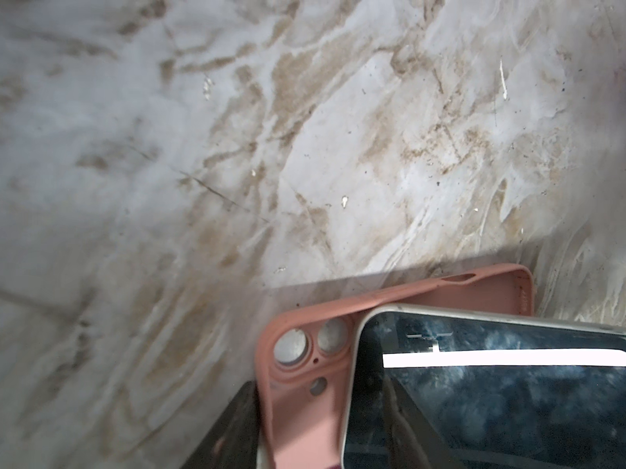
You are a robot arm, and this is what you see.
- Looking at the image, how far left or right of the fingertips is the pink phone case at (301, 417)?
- Left: 0.7 centimetres
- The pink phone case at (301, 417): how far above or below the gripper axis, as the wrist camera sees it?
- Down: 1.0 centimetres
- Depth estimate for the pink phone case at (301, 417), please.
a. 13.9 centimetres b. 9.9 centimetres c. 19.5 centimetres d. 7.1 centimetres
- b
